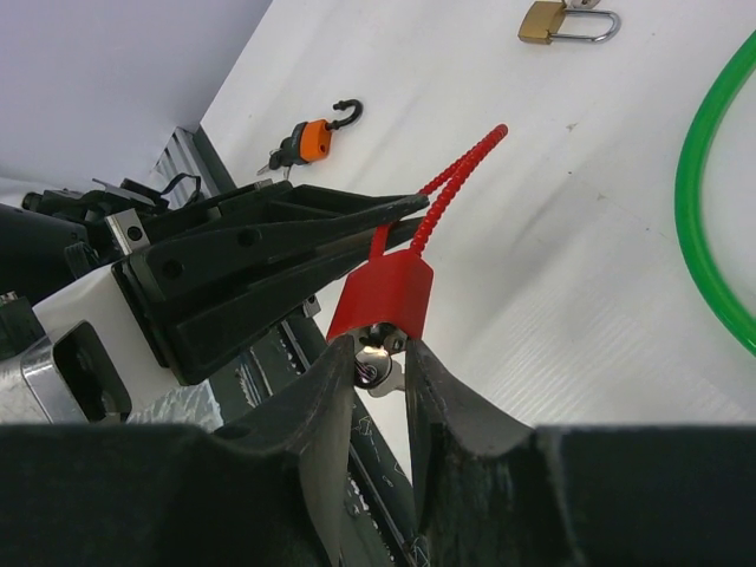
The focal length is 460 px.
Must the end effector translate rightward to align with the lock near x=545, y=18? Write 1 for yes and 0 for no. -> 1
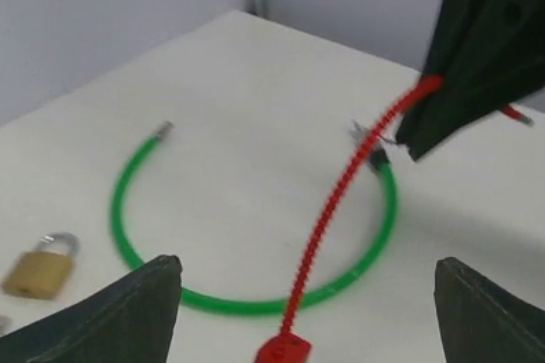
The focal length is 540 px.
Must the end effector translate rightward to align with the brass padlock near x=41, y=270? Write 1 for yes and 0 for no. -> 0
